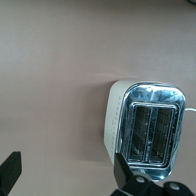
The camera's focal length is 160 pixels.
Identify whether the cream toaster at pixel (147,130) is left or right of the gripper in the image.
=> right
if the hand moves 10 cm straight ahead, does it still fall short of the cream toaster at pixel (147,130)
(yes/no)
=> yes
